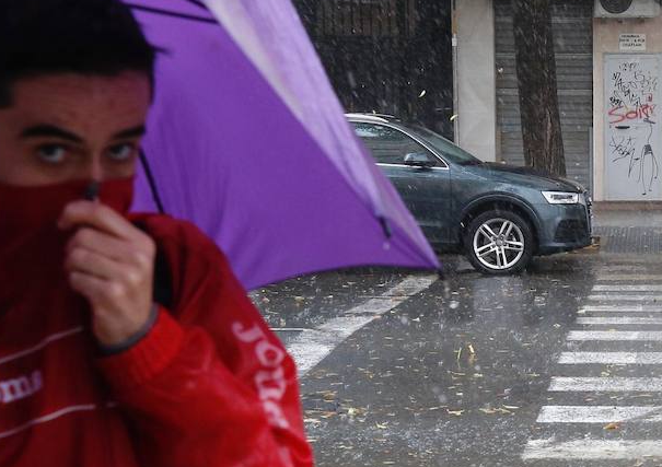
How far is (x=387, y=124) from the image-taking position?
18.0 meters

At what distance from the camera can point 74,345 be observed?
1874 mm

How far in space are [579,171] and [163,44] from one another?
23371 mm

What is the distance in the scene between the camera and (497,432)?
951 centimetres

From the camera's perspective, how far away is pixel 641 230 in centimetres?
2187

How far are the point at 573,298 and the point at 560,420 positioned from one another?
580 cm

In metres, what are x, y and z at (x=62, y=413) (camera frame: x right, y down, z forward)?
(-0.33, 0.22, 1.86)

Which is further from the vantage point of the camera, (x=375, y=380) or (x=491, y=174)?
(x=491, y=174)

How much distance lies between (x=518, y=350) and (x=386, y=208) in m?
10.6

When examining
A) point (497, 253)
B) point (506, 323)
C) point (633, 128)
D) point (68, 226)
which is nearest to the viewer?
point (68, 226)

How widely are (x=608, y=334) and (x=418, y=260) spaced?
11.3m

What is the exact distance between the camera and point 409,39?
25722mm

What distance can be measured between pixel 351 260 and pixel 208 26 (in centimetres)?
46

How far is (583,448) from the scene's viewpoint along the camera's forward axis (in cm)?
902

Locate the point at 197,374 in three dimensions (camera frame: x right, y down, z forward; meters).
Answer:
(-0.16, 0.17, 1.79)

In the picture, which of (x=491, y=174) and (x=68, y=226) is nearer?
(x=68, y=226)

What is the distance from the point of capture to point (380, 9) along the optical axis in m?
25.8

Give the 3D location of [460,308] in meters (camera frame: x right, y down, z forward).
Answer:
(1.27, 0.74, 14.79)

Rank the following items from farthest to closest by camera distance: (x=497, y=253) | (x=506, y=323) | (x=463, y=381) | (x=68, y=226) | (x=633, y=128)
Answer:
(x=633, y=128), (x=497, y=253), (x=506, y=323), (x=463, y=381), (x=68, y=226)

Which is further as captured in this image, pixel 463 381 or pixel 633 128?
pixel 633 128

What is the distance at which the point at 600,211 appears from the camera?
24632 millimetres

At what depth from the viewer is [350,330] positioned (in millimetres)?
13787

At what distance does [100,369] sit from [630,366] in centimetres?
1021
